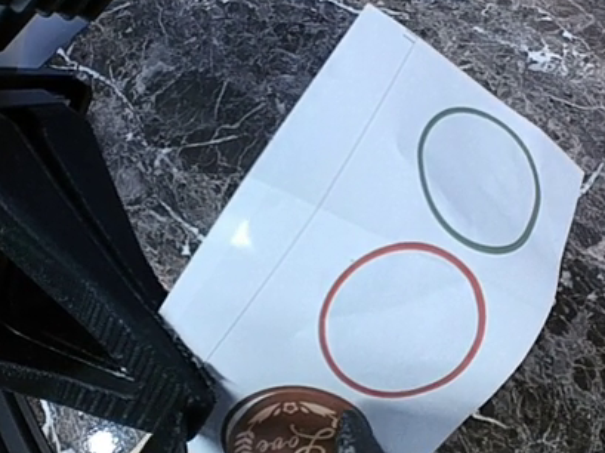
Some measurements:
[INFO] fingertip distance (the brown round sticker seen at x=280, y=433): 0.4 cm
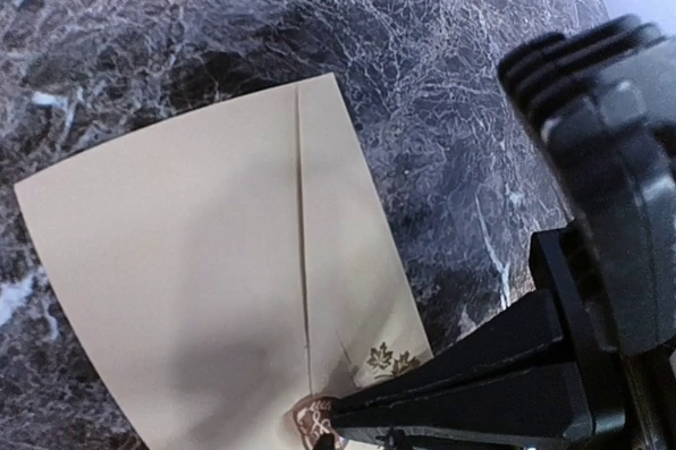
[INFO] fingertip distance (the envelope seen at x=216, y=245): 7.0 cm
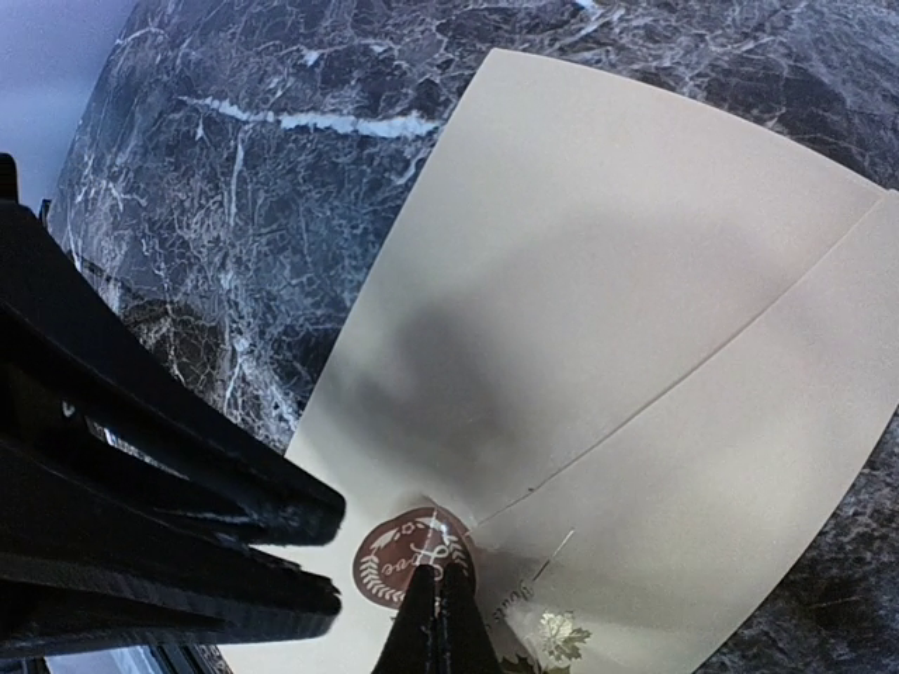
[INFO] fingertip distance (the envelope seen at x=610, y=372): 5.6 cm
